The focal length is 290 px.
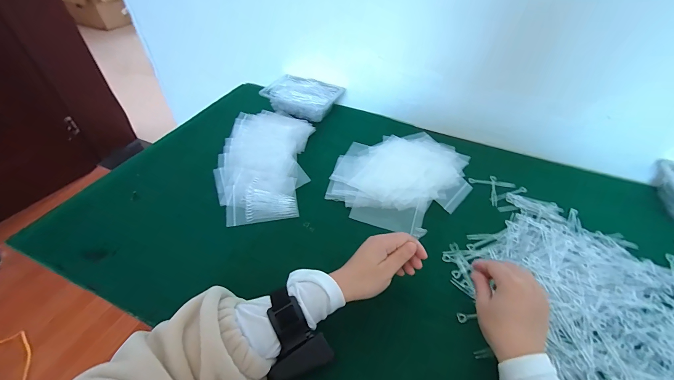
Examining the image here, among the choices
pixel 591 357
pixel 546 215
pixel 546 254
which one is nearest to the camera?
pixel 591 357

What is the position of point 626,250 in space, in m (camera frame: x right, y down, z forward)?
(0.462, 0.096, 0.469)

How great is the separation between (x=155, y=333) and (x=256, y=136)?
0.398 m

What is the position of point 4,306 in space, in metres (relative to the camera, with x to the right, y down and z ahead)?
(-1.255, 0.438, 1.109)

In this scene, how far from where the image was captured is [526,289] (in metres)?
0.327

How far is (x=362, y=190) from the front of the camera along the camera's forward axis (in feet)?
1.759

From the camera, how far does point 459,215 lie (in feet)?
1.704

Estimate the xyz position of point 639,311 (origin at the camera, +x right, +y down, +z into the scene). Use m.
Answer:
(0.408, 0.164, 0.396)

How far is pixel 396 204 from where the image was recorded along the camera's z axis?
51.7 centimetres

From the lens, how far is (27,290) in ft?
3.595

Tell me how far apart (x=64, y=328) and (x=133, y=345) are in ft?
3.812

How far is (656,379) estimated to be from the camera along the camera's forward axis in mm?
340

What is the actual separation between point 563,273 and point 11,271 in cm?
172.9

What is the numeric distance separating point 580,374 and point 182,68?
121.3cm

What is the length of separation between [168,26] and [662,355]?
124.0 centimetres

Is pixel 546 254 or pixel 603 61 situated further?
pixel 603 61

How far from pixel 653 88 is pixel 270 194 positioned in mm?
1148

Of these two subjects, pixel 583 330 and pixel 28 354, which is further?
pixel 28 354

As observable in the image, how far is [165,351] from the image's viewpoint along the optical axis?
292 mm

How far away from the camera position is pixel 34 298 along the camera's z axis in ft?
3.548

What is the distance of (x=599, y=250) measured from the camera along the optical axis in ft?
1.510

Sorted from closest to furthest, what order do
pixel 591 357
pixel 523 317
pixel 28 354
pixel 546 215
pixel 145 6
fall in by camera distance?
pixel 523 317, pixel 591 357, pixel 546 215, pixel 145 6, pixel 28 354

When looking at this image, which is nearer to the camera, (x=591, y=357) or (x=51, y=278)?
(x=591, y=357)
